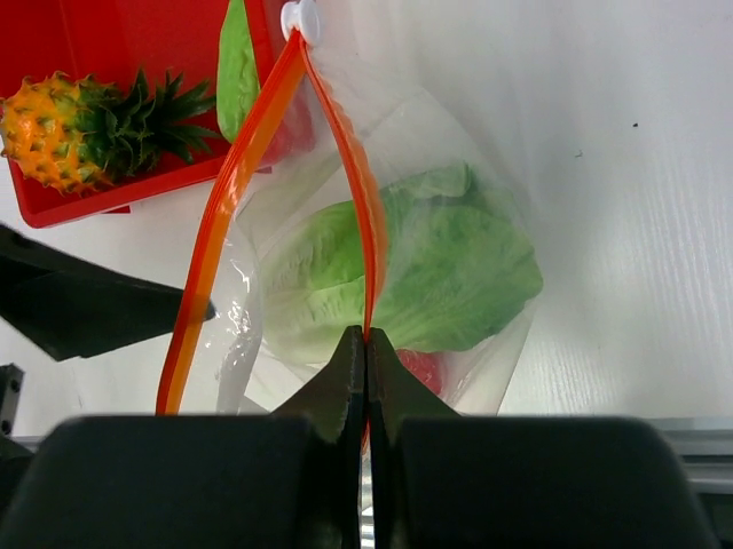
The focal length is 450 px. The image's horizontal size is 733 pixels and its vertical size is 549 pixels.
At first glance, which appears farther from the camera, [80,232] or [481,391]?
[80,232]

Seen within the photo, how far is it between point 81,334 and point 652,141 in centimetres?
34.0

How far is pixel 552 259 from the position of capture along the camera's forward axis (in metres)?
0.315

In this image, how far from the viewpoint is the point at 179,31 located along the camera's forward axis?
1.314ft

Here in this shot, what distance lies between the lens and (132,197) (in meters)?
0.351

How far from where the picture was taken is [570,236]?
1.012 feet

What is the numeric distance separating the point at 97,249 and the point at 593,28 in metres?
0.501

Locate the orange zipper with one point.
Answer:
(344, 149)

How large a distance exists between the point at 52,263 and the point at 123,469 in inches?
7.09

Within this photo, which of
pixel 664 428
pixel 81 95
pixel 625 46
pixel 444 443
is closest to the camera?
pixel 444 443

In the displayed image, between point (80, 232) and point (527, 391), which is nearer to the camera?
point (527, 391)

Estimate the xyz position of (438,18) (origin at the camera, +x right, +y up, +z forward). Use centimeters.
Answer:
(4.8, 18.8, 32.0)

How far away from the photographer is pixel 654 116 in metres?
0.280

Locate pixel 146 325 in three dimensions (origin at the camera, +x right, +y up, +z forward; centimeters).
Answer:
(-10.5, -2.2, 20.8)

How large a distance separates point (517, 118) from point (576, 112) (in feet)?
0.125

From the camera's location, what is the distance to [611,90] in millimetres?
287

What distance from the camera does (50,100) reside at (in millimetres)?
347

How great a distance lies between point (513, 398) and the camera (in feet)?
1.114
